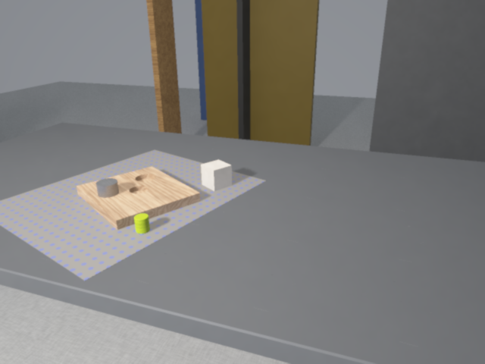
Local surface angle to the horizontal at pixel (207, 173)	90°
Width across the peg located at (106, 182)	3.7 cm
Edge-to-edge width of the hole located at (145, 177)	3.9 cm
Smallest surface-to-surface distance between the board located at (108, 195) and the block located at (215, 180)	4.5 cm
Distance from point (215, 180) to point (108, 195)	19.3 cm
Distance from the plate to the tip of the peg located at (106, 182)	2.2 cm
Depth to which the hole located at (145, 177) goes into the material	1.0 cm
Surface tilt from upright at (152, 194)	90°
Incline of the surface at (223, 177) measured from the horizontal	90°
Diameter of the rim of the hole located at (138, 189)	3.5 cm
